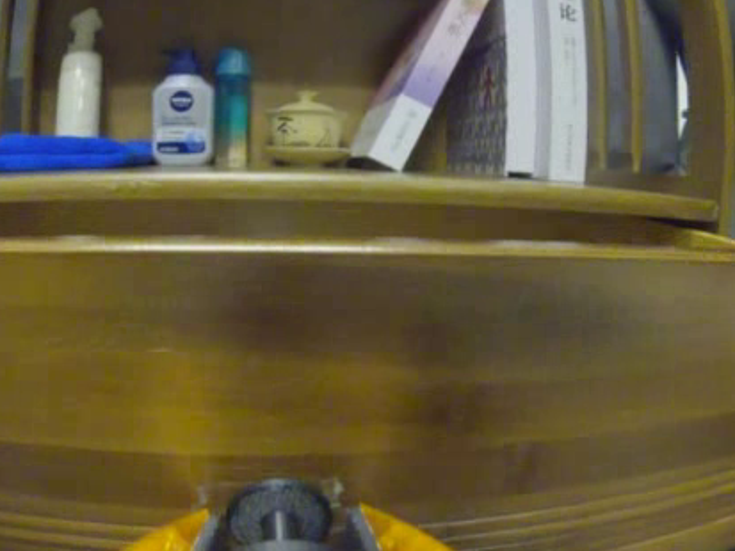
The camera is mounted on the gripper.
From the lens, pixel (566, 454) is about 15 centimetres away.
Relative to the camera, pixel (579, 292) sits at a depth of 14 centimetres.
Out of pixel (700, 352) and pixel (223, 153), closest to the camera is pixel (700, 352).
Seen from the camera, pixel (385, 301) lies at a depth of 13 centimetres.
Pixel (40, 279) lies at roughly 12 centimetres from the camera.
